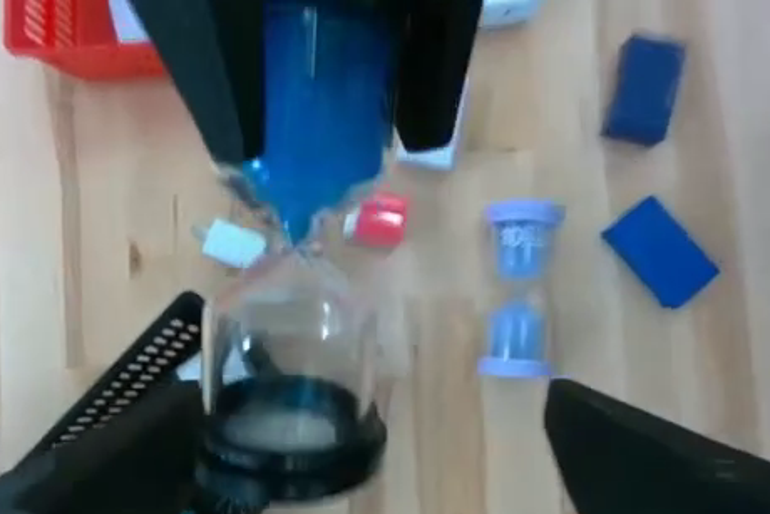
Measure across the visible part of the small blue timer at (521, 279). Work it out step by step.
True span: about 9.7 cm
Endpoints: (516, 376), (526, 199)
Span in pixels = sqrt((526 - 516)^2 + (376 - 199)^2) = 177 px
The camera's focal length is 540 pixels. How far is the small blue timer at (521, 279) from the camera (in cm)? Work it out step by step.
Depth = focal length * true span / span in pixels = 540 * 9.7 / 177 = 29.6 cm
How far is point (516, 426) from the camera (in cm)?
33.1
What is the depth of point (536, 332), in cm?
30.3
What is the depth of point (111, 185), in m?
0.347
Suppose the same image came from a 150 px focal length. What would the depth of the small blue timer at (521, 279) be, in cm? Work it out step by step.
Depth = focal length * true span / span in pixels = 150 * 9.7 / 177 = 8.2 cm
